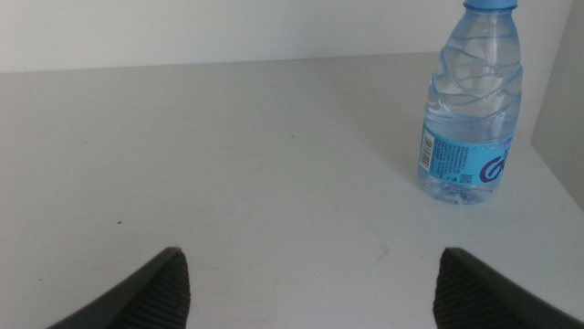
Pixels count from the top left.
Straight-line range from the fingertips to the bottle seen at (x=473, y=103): 8.5 inches.
